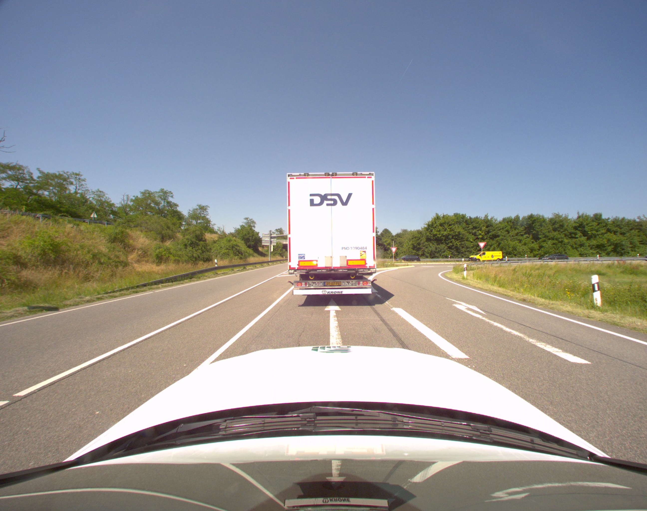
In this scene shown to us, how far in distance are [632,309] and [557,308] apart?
3598 mm

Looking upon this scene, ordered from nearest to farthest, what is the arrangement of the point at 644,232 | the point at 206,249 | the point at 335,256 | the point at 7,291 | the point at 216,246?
1. the point at 335,256
2. the point at 7,291
3. the point at 206,249
4. the point at 216,246
5. the point at 644,232

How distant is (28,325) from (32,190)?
38.4m

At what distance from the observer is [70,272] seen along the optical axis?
13.0 metres

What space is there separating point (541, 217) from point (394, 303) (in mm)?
64011

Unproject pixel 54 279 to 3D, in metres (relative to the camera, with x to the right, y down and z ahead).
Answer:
(-12.94, 1.20, 11.46)

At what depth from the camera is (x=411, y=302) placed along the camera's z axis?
25.3 feet

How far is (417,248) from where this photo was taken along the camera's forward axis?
180 ft

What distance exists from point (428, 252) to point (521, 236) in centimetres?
1928

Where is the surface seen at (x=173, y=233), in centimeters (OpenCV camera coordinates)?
(-1991, -266, 3117)

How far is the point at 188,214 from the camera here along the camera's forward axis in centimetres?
7563

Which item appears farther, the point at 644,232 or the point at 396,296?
the point at 644,232

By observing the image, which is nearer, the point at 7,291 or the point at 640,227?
the point at 7,291

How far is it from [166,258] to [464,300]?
2483 centimetres

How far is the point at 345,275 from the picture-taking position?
29.7 feet

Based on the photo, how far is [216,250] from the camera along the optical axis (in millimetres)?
34350

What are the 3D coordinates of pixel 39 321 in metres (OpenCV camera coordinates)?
(-7.15, 1.66, 5.99)

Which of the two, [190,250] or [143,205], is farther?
[143,205]

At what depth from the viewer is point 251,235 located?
7096cm

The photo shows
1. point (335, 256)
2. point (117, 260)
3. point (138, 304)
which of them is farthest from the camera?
point (117, 260)

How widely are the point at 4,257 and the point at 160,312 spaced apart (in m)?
9.54

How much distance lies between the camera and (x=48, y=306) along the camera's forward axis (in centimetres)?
739

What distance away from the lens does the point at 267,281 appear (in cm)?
1448
